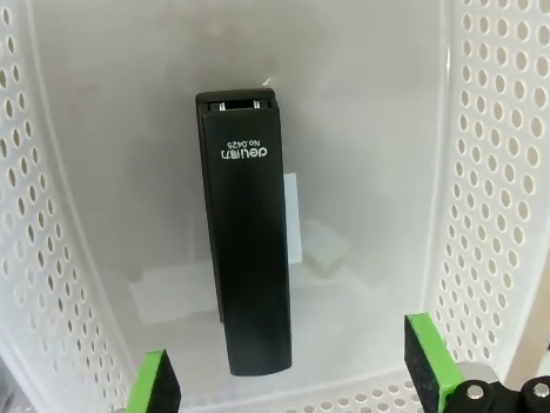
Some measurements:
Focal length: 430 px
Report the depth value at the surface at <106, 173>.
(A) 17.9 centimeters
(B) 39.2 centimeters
(A)
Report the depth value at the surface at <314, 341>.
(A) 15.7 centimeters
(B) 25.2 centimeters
(B)
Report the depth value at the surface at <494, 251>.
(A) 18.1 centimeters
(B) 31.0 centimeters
(A)
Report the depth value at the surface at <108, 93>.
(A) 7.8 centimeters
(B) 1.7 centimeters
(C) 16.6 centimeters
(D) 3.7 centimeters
(C)
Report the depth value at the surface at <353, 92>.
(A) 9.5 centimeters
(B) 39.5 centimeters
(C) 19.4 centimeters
(C)
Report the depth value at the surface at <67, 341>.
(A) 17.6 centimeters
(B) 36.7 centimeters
(A)
